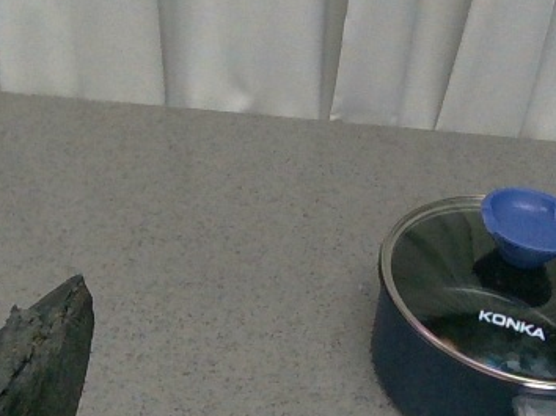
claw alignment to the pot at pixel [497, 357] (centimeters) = right by 10.2 and down by 18.4
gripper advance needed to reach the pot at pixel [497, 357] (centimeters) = 16.9
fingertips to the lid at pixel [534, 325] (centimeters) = 29.8
